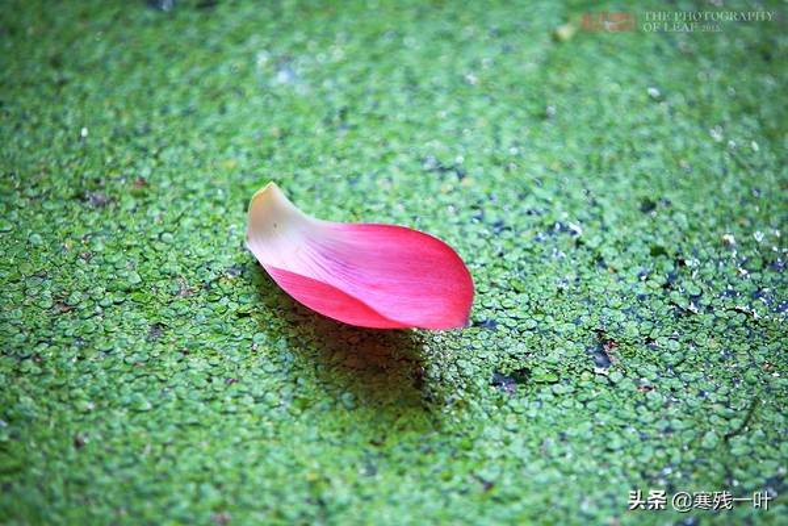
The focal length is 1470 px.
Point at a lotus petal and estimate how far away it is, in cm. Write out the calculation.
Pixel: (360, 267)
Opposite edges: (247, 230), (470, 304)
Span in pixels = sqrt((470 - 247)^2 + (304 - 230)^2) = 235 px
Actual span ≈ 8.0 cm
Distance from the camera = focal length * actual span / span in pixels = 1470 * 8.0 / 235 = 50.0 cm
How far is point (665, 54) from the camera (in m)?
0.641
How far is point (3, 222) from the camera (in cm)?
54.3
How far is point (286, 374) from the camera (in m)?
0.495
